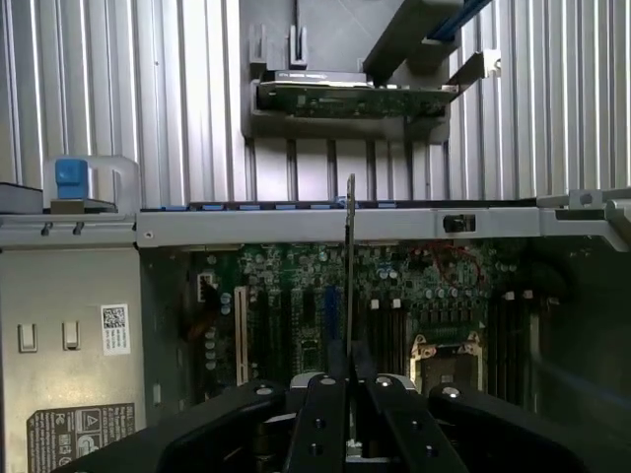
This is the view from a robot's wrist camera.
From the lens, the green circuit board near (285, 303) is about 35.6 centimeters away.
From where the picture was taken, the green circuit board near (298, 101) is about 31.9 centimeters away.
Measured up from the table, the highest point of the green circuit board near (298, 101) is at 7.6 centimeters.
